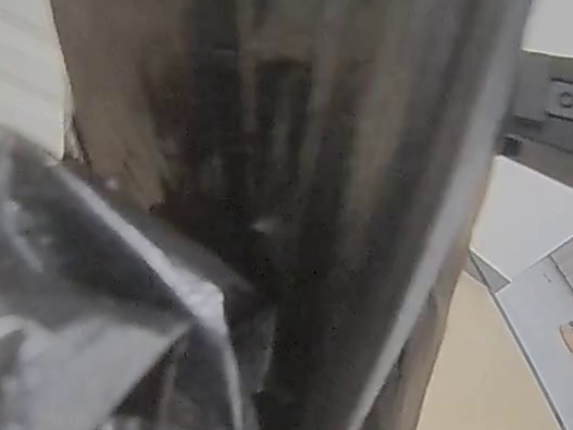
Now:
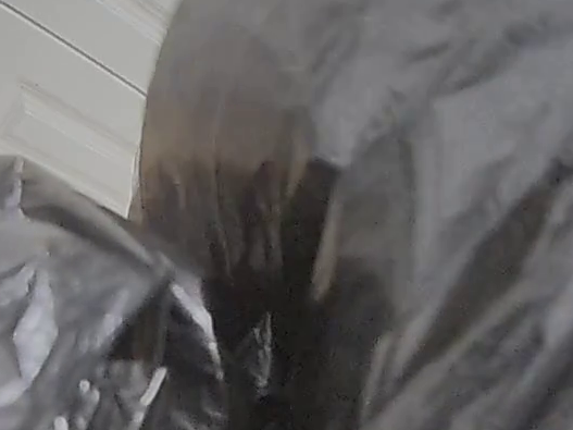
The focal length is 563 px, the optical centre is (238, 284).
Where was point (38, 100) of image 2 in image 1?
[0, 21]
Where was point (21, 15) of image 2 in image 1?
out of view
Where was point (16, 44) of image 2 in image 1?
out of view
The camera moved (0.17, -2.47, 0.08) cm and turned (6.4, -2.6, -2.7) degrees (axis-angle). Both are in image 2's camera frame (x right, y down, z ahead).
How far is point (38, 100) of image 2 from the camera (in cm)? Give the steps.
In image 1: (0, 21)
Lens distortion: too large to triangulate
Estimated depth ~ 49.8 cm
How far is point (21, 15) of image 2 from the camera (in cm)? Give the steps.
In image 1: out of view, so can't triangulate
Estimated depth ~ 43.4 cm
